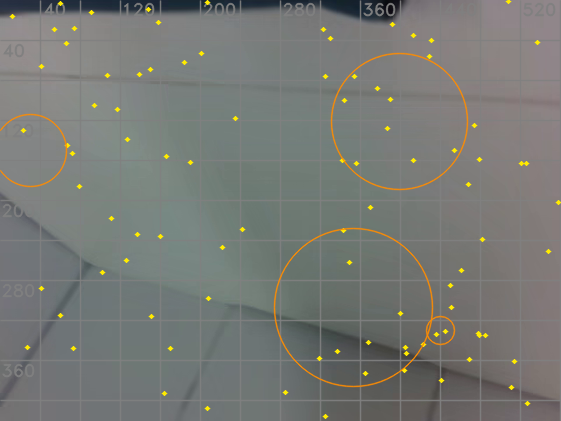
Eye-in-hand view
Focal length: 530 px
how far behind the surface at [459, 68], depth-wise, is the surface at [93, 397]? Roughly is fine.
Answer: The depth gap between the surface at [459, 68] and the farther surface at [93, 397] is 605 millimeters.
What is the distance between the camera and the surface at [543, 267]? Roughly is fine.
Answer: The surface at [543, 267] sits 476 millimeters from the camera.
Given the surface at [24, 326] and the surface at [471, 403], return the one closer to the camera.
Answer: Of the surface at [471, 403] and the surface at [24, 326], the one nearer the lens is the surface at [471, 403].
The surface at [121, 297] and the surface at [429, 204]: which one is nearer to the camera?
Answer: Depth-wise, of the surface at [121, 297] and the surface at [429, 204], the nearer is the surface at [429, 204].
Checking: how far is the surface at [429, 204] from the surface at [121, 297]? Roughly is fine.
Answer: The direct distance between the surface at [429, 204] and the surface at [121, 297] works out to 756 millimeters.
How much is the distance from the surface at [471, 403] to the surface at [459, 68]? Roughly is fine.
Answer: A straight line from the surface at [471, 403] to the surface at [459, 68] would be 585 millimeters long.
